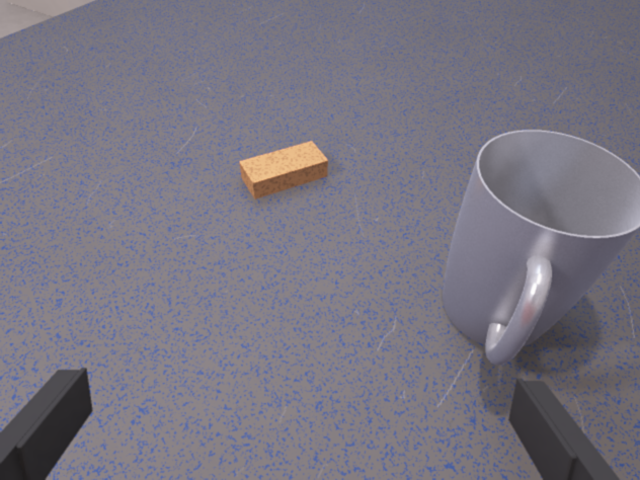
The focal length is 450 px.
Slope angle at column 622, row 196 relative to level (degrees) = 90
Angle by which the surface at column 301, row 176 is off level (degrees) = 90
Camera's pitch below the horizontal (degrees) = 48
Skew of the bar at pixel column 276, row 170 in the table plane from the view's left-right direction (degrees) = 28
